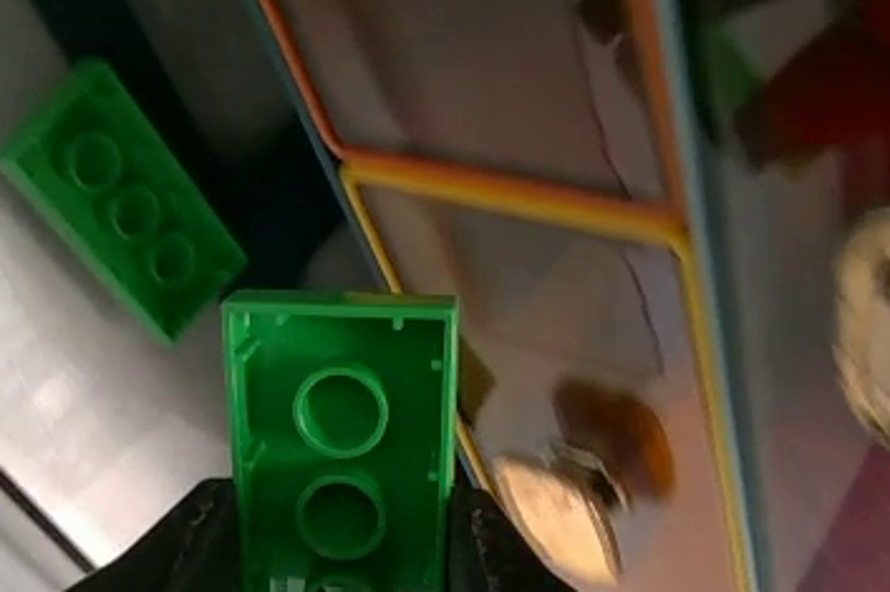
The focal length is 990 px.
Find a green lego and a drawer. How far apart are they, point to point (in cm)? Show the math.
Green lego: at (89, 159), depth ≈ 22.5 cm
Drawer: at (583, 358), depth ≈ 18.7 cm
Offset across the image ≈ 11.5 cm
Depth offset = 22.5 − 18.7 = 3.8 cm
Straight-line distance = √(offset across the image² + depth offset²) = √(11.5² + 3.8²) = 12.1 cm
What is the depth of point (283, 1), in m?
0.163
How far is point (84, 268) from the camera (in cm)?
25.1
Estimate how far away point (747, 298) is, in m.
0.148
